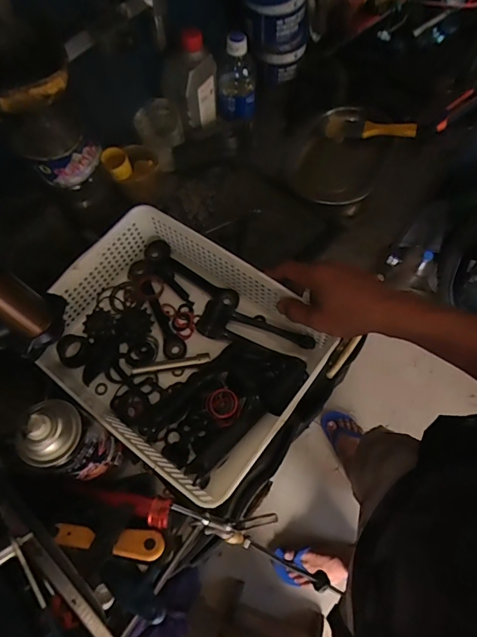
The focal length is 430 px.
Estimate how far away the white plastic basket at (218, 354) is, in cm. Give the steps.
Opposite edges: (75, 260), (281, 428)
Physical size ≈ 33.2 cm
Size in the image = sqrt((281 - 75)^2 + (428 - 260)^2) = 266 px
Distance from the camera = focal length * physical size / size in the image = 430 * 33.2 / 266 = 53.7 cm
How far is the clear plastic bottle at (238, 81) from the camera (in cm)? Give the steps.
Opposite edges: (236, 31), (236, 120)
Physical size ≈ 14.3 cm
Size in the image = 120 - 31 = 89 px
Distance from the camera = focal length * physical size / size in the image = 430 * 14.3 / 89 = 69.1 cm
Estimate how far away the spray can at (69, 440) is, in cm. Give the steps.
Opposite edges: (30, 412), (120, 465)
Physical size ≈ 11.0 cm
Size in the image = sqrt((120 - 30)^2 + (465 - 412)^2) = 104 px
Distance from the camera = focal length * physical size / size in the image = 430 * 11.0 / 104 = 45.5 cm
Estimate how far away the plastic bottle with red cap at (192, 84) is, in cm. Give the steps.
Opposite edges: (189, 28), (189, 127)
Physical size ≈ 15.4 cm
Size in the image = 127 - 28 = 99 px
Distance from the camera = focal length * physical size / size in the image = 430 * 15.4 / 99 = 66.9 cm
